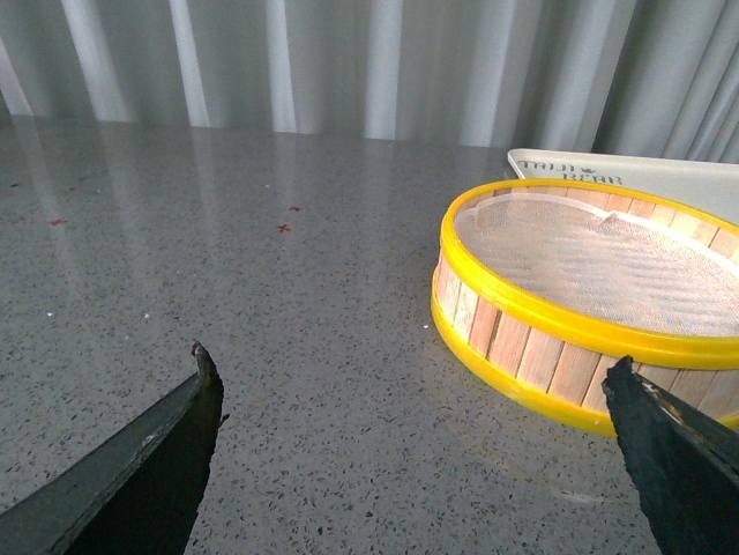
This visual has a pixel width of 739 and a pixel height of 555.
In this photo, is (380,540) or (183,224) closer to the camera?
(380,540)

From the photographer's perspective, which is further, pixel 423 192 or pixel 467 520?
pixel 423 192

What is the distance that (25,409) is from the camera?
0.24 meters

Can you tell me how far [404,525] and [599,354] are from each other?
0.402 feet

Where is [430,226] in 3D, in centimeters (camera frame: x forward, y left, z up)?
(45.8, -6.1, 5.8)

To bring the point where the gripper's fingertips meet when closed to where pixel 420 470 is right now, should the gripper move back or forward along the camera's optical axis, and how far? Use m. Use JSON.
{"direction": "forward", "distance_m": 0.119}

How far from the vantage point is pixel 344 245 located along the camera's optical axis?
416 mm

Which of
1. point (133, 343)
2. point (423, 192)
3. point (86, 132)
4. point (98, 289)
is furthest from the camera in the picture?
point (86, 132)

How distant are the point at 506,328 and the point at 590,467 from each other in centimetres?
7.9

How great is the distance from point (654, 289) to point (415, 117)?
488 mm

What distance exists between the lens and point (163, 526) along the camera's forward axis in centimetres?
7.7

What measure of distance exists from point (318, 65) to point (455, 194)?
31.3 centimetres

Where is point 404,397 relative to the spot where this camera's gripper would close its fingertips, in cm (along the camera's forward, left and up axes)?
(15.9, -1.2, -4.2)

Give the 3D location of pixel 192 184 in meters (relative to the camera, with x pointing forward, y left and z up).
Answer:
(0.532, 0.204, 0.116)

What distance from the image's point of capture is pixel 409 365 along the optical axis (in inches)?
11.17

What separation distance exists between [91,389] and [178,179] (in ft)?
1.15

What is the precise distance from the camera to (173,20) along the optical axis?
2.112 ft

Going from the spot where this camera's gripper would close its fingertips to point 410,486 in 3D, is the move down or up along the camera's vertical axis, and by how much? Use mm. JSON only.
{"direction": "down", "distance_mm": 72}

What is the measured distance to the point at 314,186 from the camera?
543 millimetres

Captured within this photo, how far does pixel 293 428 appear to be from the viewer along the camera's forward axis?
23.9cm

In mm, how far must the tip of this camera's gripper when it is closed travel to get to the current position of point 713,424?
56

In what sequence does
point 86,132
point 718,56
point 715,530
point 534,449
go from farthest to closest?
1. point 86,132
2. point 718,56
3. point 534,449
4. point 715,530

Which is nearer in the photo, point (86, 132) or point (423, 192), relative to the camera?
point (423, 192)

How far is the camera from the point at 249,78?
0.71 m

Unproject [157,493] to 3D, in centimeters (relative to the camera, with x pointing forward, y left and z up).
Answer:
(7.5, 3.4, -3.4)

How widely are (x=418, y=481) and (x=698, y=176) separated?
26.89 inches

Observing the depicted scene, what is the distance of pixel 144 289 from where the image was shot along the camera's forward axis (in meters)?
0.34
